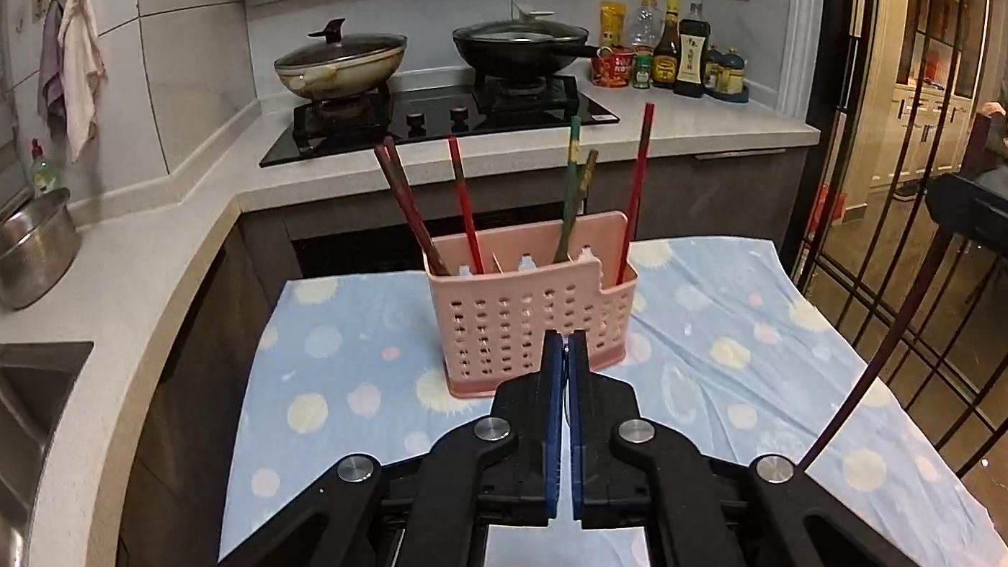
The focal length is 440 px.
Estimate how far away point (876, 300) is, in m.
0.94
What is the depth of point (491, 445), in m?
0.07
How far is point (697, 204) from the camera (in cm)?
100.0
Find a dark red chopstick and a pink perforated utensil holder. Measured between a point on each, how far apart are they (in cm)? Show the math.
Dark red chopstick: at (642, 150), depth ≈ 37.5 cm
Pink perforated utensil holder: at (493, 319), depth ≈ 35.7 cm
Gap in the image plane ≈ 18.9 cm
Depth gap = 37.5 - 35.7 = 1.8 cm
Straight-line distance = sqrt(gap in the image plane^2 + depth gap^2) = sqrt(18.9^2 + 1.8^2) = 19.0 cm
